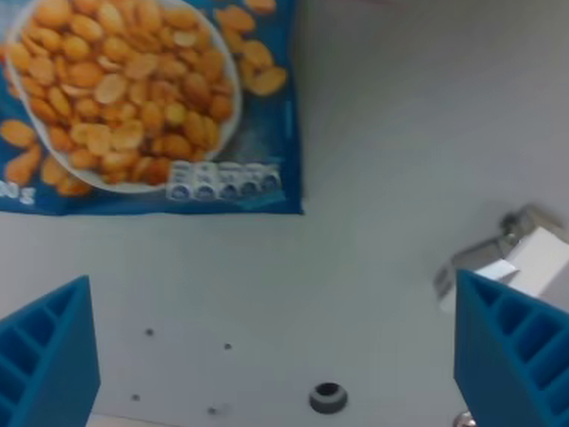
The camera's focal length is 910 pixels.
Is the distance from the camera to pixel (29, 329) smaller than the distance from the camera to pixel (162, 255)?
=> Yes.
Is the distance from the camera to pixel (320, 104) smaller than the distance from the camera to pixel (219, 421)?
=> Yes.
Is the distance from the camera to pixel (212, 163) smaller than the distance from the camera to pixel (302, 335)?
=> Yes.
How far away does pixel (296, 154) sit from the point where this was shot? In mm, please. Roughly is fine. Spell it out.
=> Three hundred fifty-eight millimetres.
Report the point-to-point distance between pixel (162, 255) and pixel (302, 335). In mm, please. Roughly is fine. Spell it out.
=> Seventy-four millimetres.
Could you tell me how far apart pixel (29, 329) and pixel (320, 104) really are? In mm, please. Roughly is fine. Spell it out.
=> Two hundred fifty-three millimetres.
